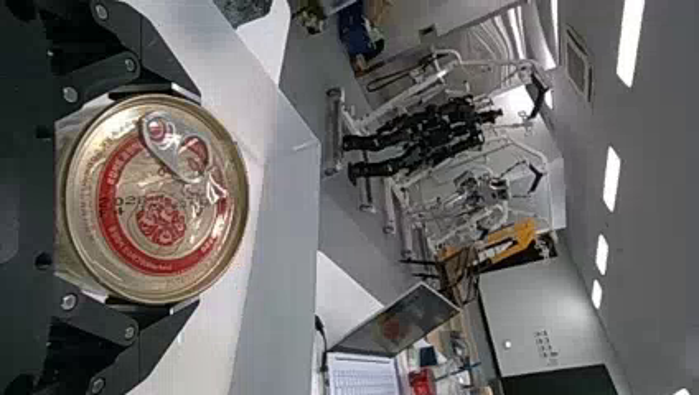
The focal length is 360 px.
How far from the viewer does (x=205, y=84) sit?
0.38m

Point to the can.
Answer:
(157, 198)
